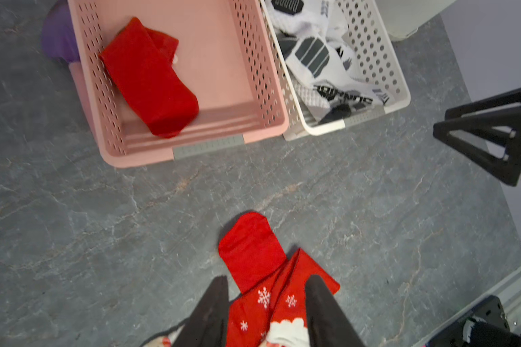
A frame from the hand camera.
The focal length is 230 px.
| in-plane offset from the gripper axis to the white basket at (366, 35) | 0.185 m to the right; 0.091 m up |
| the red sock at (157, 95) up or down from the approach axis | up |
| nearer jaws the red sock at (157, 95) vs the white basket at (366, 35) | red sock |
